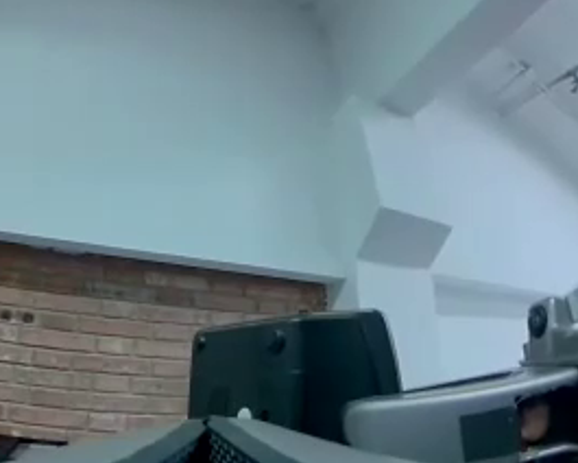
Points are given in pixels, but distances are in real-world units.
Question: Let me check the distance from point column 345, row 230 to point column 496, row 365. Reply in plain English.
Answer: It's about 1.32 meters.

Question: what is distance of point column 465, row 298 to the camera
Reply in plain English.
Answer: I'd say 1.73 meters.

Question: In this picture, how far from the camera is point column 496, row 365? Reply in plain English.
Answer: It's roughly 1.71 meters from the lens.

Question: Which one's further back, point column 345, row 230 or point column 9, row 359? Reply in plain English.
Answer: Point column 345, row 230 is further.

